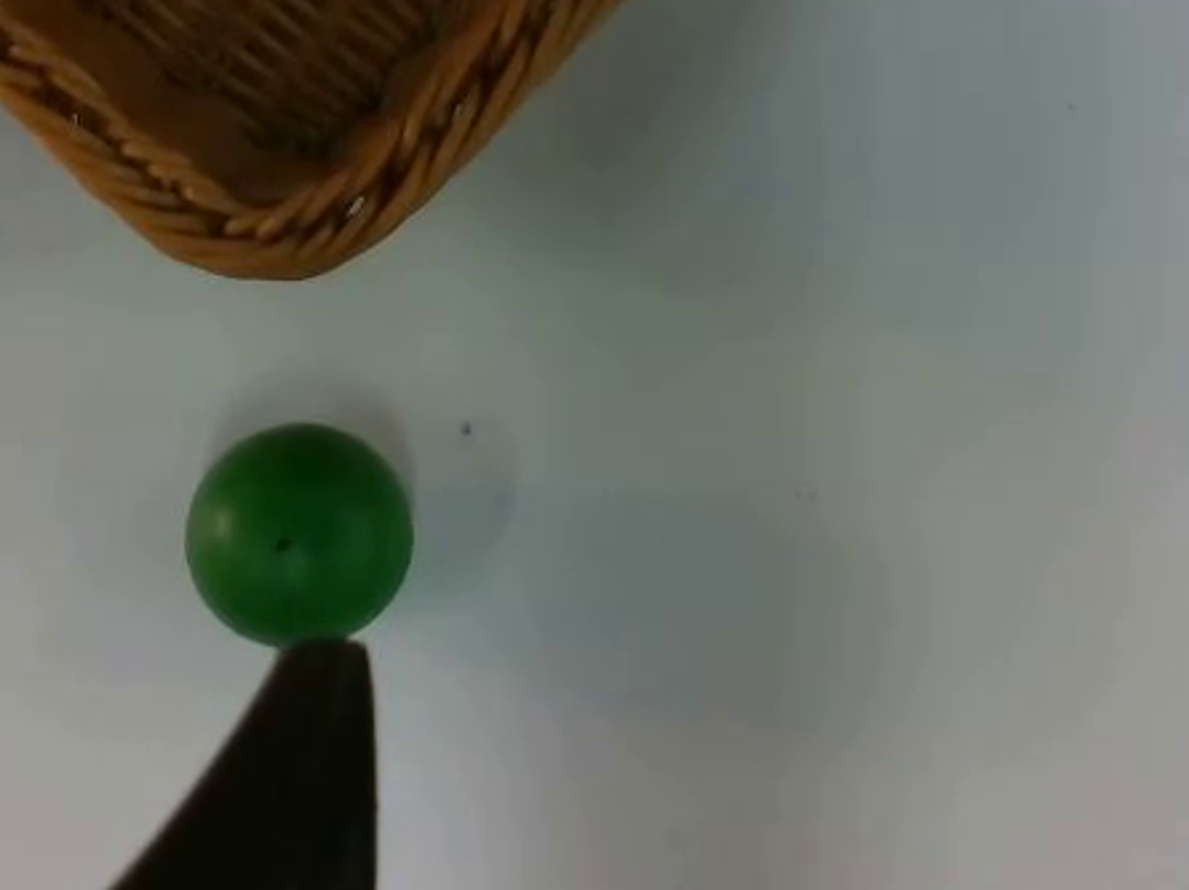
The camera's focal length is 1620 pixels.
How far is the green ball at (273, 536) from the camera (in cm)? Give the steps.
Actual size ≈ 4.3 cm
Endpoints: (185, 549), (412, 518)
Size in pixels = sqrt((412 - 185)^2 + (549 - 518)^2) = 229 px
Distance = focal length * actual size / size in pixels = 1620 * 4.3 / 229 = 30.4 cm
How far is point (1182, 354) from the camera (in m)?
0.34
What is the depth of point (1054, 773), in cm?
32.9
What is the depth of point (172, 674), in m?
0.34
